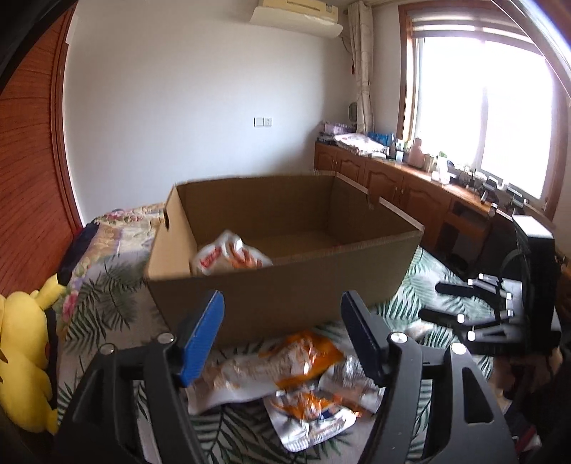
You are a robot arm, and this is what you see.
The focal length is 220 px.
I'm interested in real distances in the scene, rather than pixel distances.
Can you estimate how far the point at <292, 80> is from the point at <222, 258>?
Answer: 209.4 cm
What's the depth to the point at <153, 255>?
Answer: 16.8 cm
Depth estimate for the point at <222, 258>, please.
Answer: 29.5 cm
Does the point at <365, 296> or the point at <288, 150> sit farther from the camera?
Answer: the point at <288, 150>
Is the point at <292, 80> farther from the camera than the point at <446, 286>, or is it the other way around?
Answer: the point at <292, 80>
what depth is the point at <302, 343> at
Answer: 21.9 cm
